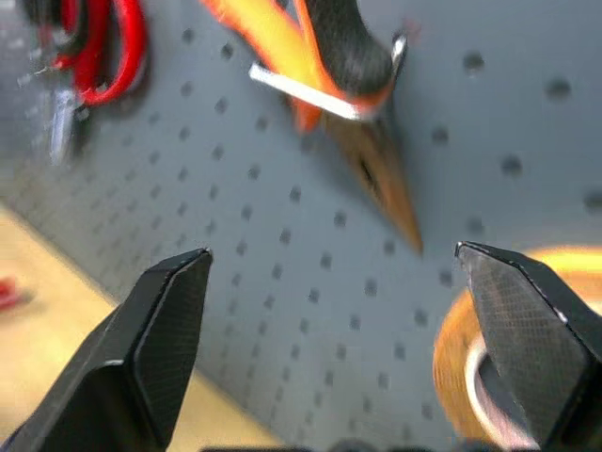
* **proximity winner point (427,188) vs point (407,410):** point (427,188)
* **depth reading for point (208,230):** 22.1cm
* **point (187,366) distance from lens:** 8.4cm
